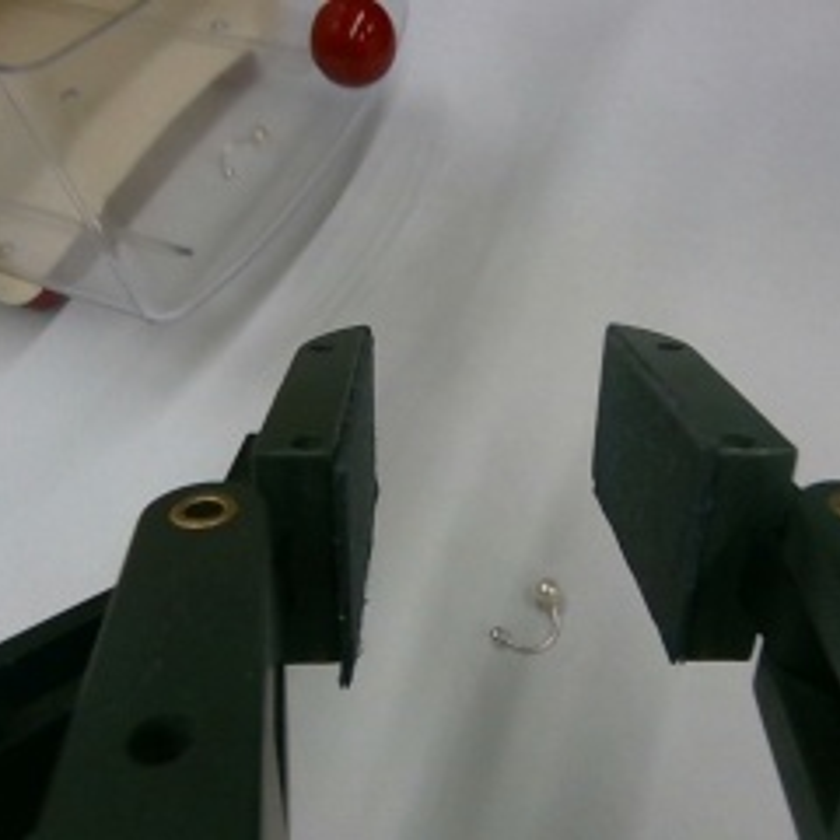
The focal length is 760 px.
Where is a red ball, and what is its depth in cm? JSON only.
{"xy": [355, 40], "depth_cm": 14.5}
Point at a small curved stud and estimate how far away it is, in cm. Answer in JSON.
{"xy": [544, 593], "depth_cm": 14.5}
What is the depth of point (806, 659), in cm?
7.3
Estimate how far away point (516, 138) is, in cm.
21.4
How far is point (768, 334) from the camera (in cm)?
17.3
